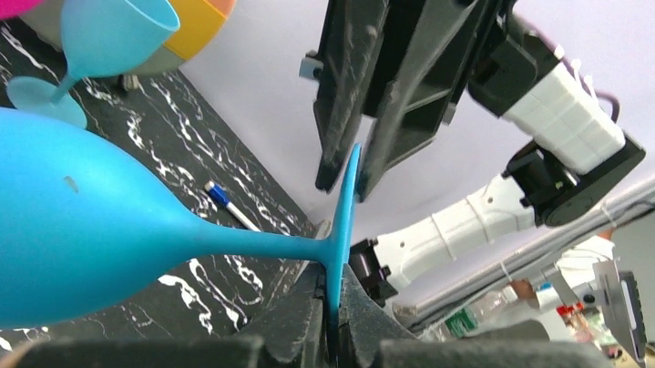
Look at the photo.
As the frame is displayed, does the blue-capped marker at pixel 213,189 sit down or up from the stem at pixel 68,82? down
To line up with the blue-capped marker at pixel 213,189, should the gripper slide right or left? left
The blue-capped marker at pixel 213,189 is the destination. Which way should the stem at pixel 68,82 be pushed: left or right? right
